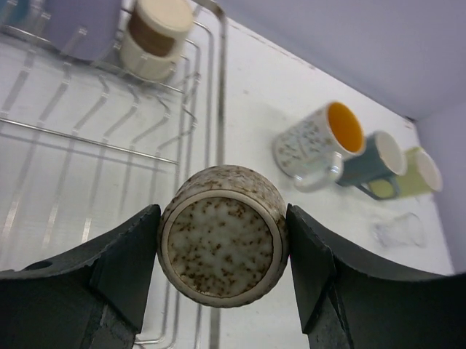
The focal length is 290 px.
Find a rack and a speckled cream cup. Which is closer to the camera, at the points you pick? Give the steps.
Rack: pixel (100, 142), depth ≈ 33.0 cm
Speckled cream cup: pixel (222, 234), depth ≈ 12.9 cm
Comparison: 12.9 < 33.0
Closer: speckled cream cup
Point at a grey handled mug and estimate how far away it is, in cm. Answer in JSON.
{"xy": [382, 161], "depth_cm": 45.8}
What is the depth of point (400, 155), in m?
0.500
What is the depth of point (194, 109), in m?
0.422
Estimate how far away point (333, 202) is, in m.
0.530
